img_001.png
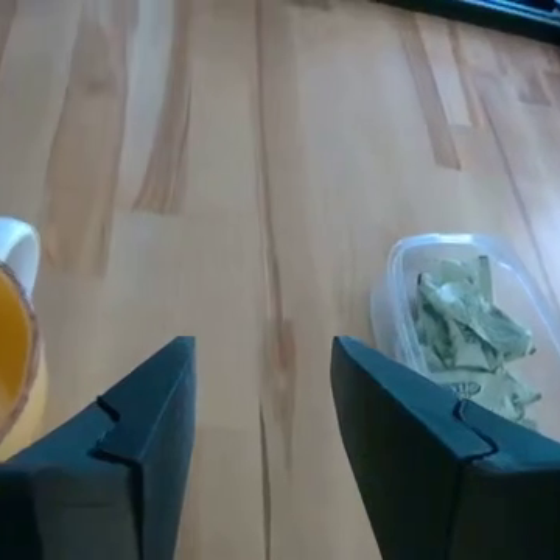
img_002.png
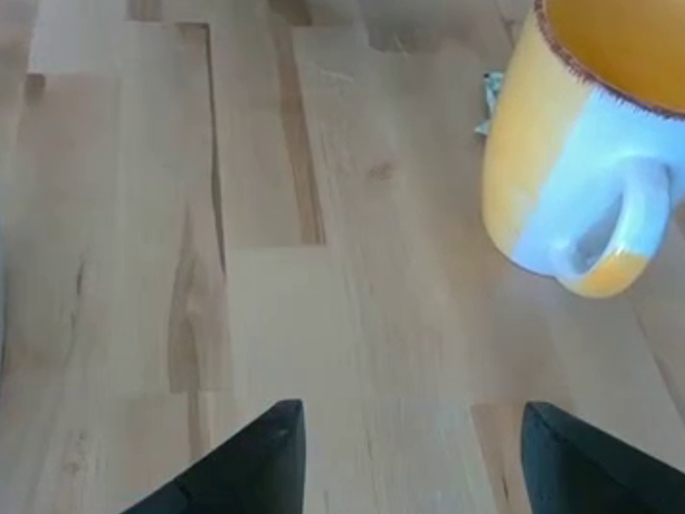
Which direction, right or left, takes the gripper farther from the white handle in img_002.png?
left
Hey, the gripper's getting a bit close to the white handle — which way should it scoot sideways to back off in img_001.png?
right
